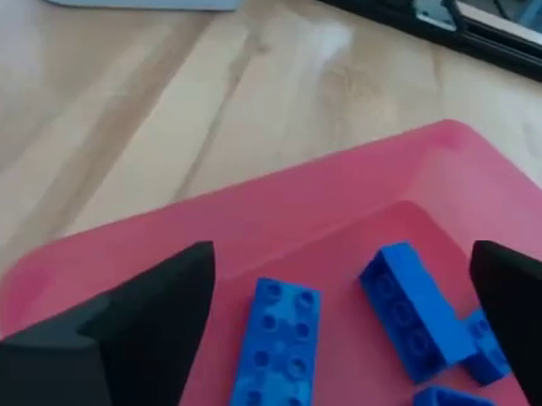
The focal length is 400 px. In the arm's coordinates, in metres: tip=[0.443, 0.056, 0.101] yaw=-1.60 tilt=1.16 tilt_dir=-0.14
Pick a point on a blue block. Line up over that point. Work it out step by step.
Blue block: at (273, 385)
Spot straight below the gripper: (282, 367)
Offset right in the picture ≈ -0.004 m
Offset up in the picture ≈ -0.007 m
Picture right, in the arm's axes = (cos(yaw), sin(yaw)) = (cos(-1.60), sin(-1.60)) = (-0.029, -1.000)
Picture up, in the arm's axes = (-sin(yaw), cos(yaw)) = (1.000, -0.029)
Move = offset right * picture right + offset up * picture up = -0.004 * (-0.029, -1.000) + (-0.007) * (1.000, -0.029) = (-0.007, 0.004) m
Goal = tip + move = (0.443, 0.056) + (-0.007, 0.004) = (0.436, 0.060) m
Length of the move = sqrt((-0.007)^2 + 0.004^2) = 0.008 m
Lined up before moving (within 0.02 m)? 0.008 < 0.02, so yes
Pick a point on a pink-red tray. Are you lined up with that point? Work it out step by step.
Pink-red tray: at (423, 187)
Spot straight below the gripper: (282, 367)
Offset right in the picture ≈ 0.094 m
Offset up in the picture ≈ 0.135 m
Picture right, in the arm's axes = (cos(yaw), sin(yaw)) = (cos(-1.60), sin(-1.60)) = (-0.029, -1.000)
Picture up, in the arm's axes = (-sin(yaw), cos(yaw)) = (1.000, -0.029)
Move = offset right * picture right + offset up * picture up = 0.094 * (-0.029, -1.000) + 0.135 * (1.000, -0.029) = (0.132, -0.098) m
Goal = tip + move = (0.443, 0.056) + (0.132, -0.098) = (0.575, -0.042) m
Length of the move = sqrt(0.132^2 + (-0.098)^2) = 0.164 m
Lined up (within 0.02 m)? 0.164 >= 0.02, so no
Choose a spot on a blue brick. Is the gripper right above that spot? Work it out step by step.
Blue brick: at (486, 365)
Spot straight below the gripper: (282, 367)
Offset right in the picture ≈ 0.107 m
Offset up in the picture ≈ 0.016 m
Picture right, in the arm's axes = (cos(yaw), sin(yaw)) = (cos(-1.60), sin(-1.60)) = (-0.029, -1.000)
Picture up, in the arm's axes = (-sin(yaw), cos(yaw)) = (1.000, -0.029)
Move = offset right * picture right + offset up * picture up = 0.107 * (-0.029, -1.000) + 0.016 * (1.000, -0.029) = (0.013, -0.107) m
Goal = tip + move = (0.443, 0.056) + (0.013, -0.107) = (0.456, -0.051) m
Length of the move = sqrt(0.013^2 + (-0.107)^2) = 0.108 m
Lined up (within 0.02 m)? 0.108 >= 0.02, so no
